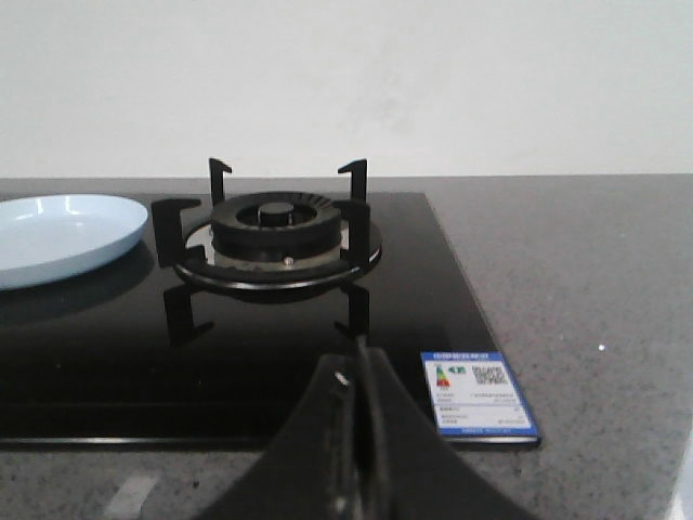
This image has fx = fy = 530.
The plate located at column 56, row 237 is located 45.0cm from the end effector's fingertips.
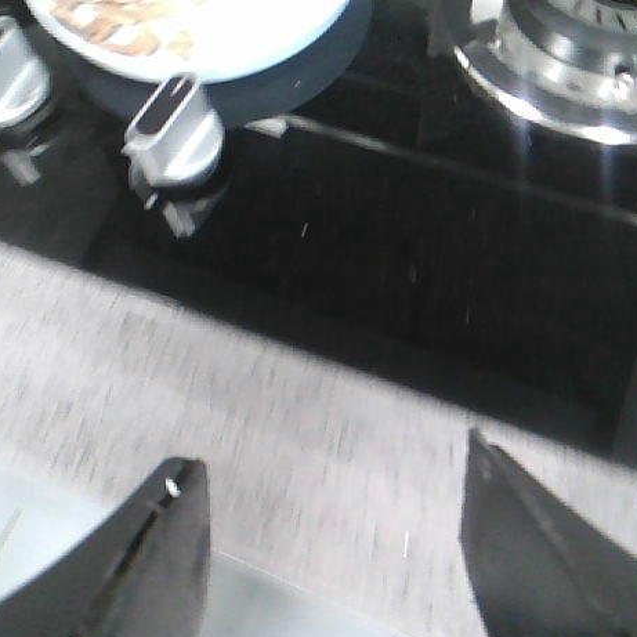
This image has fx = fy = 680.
The plate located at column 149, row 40 is located 31.7cm from the end effector's fingertips.
